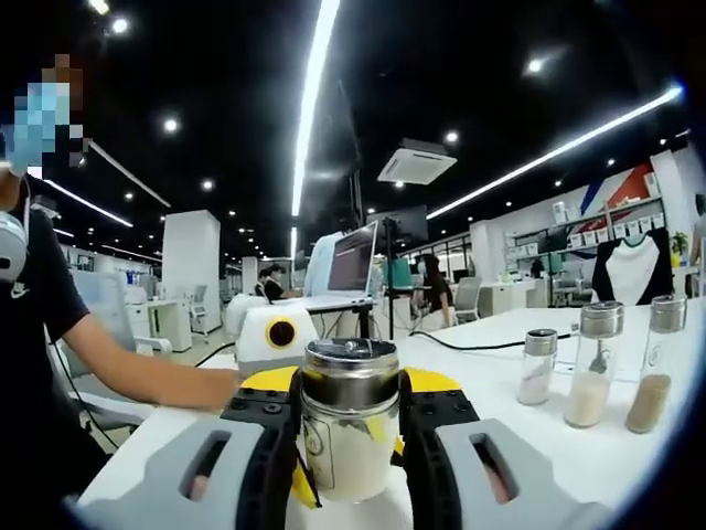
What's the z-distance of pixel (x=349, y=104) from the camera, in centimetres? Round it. 59 cm
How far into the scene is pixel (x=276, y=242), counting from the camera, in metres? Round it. 5.73 m
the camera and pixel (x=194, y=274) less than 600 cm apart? Yes
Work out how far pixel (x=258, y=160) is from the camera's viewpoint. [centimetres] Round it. 305 cm
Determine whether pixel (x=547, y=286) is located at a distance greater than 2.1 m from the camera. Yes
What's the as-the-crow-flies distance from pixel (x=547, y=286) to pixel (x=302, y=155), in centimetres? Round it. 423 cm
